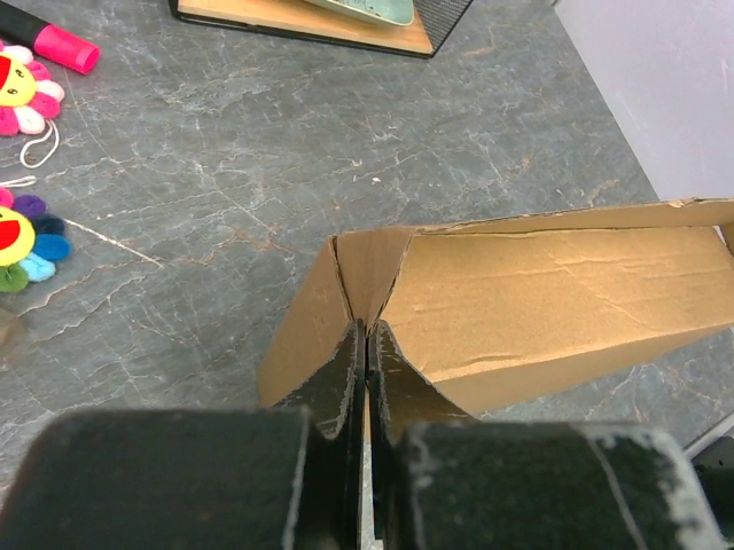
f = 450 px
Am I to the right of the box near [513, 309], meaning I should slide left?
No.
Figure out the distance from the fingertips to the marker.
Roughly 355mm.
In this picture, how far from the camera is the box near [513, 309]?
Roughly 185mm.
